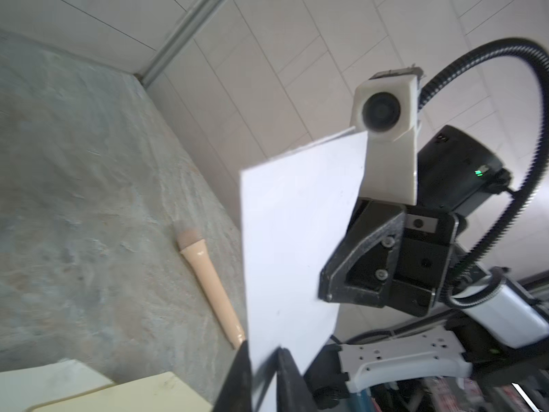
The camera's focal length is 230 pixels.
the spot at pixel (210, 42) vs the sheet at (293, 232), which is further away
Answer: the spot at pixel (210, 42)
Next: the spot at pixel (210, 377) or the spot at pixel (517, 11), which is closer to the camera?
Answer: the spot at pixel (210, 377)
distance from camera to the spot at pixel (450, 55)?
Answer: ~565 millimeters
